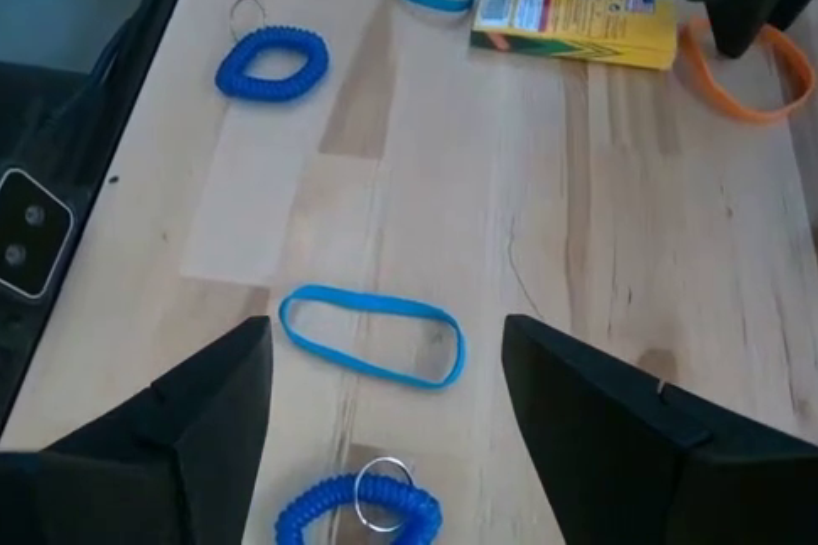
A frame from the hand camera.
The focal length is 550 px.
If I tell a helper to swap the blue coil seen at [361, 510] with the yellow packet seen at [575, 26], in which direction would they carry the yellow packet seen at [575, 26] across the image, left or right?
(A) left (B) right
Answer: A
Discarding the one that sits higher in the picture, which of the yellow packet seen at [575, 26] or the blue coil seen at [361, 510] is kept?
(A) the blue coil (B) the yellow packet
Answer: A
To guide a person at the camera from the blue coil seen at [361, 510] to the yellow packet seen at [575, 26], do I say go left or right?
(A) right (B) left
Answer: A
